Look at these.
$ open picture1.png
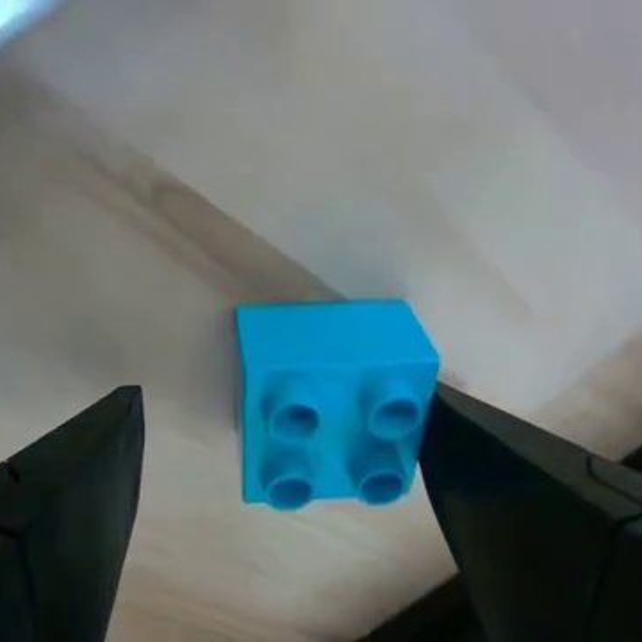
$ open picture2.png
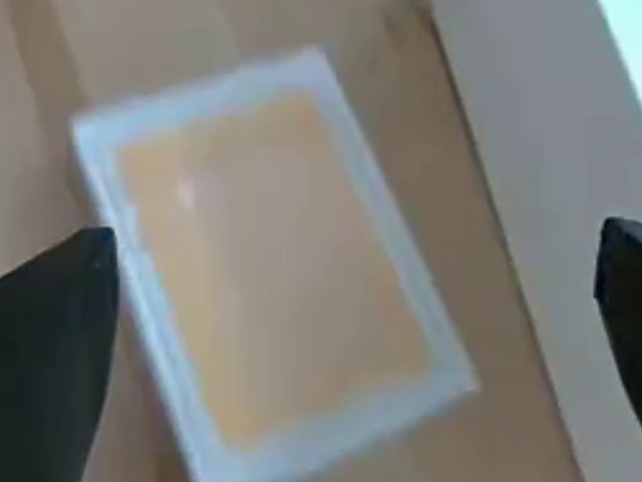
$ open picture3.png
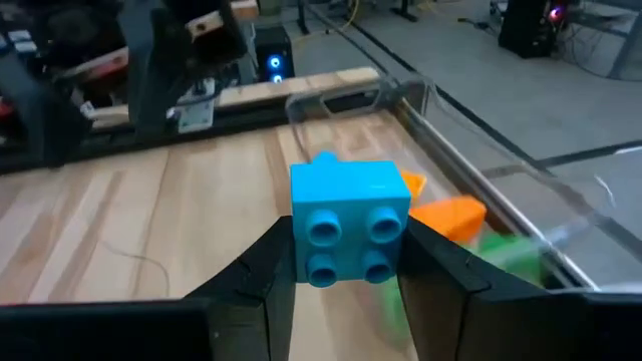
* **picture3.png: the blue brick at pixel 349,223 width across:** 32 millimetres
